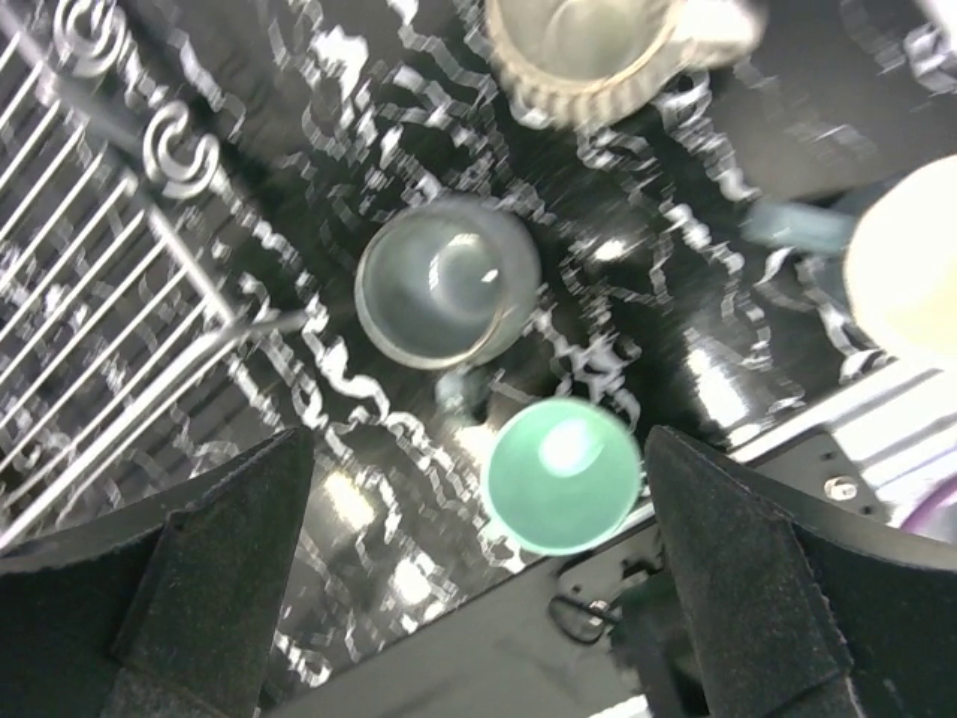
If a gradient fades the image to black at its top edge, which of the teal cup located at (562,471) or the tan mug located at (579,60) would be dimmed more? the tan mug
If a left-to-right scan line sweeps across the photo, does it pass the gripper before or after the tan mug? before
